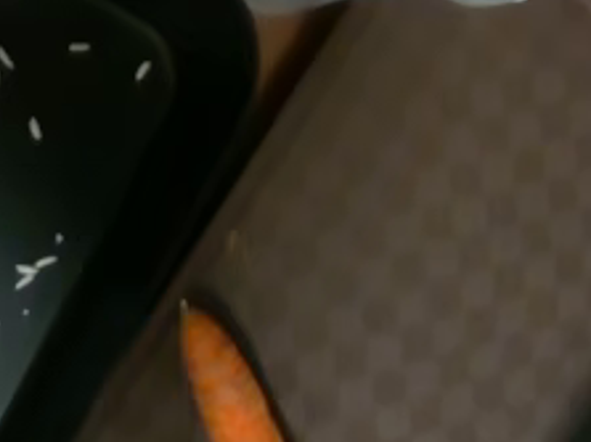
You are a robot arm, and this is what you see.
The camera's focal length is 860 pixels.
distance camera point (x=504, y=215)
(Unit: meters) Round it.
0.31 metres
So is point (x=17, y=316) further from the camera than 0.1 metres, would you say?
Yes
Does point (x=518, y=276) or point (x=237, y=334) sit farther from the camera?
Point (x=518, y=276)
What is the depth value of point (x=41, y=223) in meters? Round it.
0.24 metres
